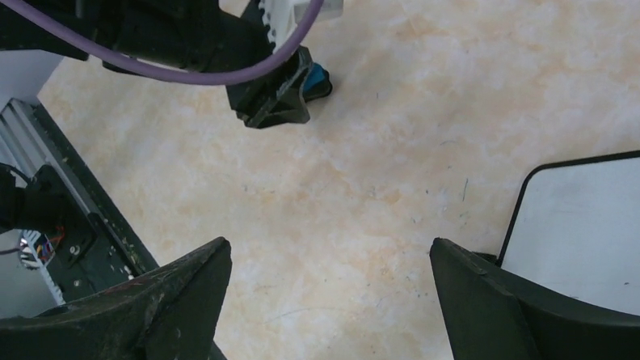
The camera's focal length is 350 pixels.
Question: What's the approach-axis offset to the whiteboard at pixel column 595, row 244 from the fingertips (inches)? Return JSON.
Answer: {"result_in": 1.6}

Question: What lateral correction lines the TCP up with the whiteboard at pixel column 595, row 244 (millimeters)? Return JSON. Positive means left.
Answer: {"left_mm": -170}

